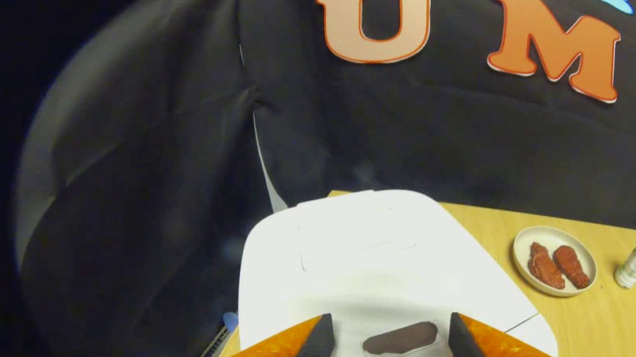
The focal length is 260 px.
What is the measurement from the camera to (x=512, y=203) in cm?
50.1

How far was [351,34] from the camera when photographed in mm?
579

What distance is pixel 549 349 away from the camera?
0.07 metres

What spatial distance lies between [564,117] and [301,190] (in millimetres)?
853

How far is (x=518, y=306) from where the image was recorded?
0.392 ft

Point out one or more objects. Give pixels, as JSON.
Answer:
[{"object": "white rice cooker", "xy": [373, 265]}, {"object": "dark button", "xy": [401, 338]}]

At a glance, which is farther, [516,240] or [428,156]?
[428,156]

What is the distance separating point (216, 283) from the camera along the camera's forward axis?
2.420ft

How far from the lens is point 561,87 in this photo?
326 mm

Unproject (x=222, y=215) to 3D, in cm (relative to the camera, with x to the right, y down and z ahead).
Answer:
(-31.2, 11.9, 76.9)

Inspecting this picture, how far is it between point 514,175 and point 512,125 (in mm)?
144

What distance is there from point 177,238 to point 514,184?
2.946 feet

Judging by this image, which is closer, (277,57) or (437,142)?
(437,142)

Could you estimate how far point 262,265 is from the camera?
235 mm

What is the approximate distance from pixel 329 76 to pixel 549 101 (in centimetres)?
56.8

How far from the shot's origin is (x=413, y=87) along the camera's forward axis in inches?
21.47

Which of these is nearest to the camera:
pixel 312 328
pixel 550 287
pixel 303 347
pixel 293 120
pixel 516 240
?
pixel 303 347

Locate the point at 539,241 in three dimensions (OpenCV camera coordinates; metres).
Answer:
(0.456, 0.135, 0.360)
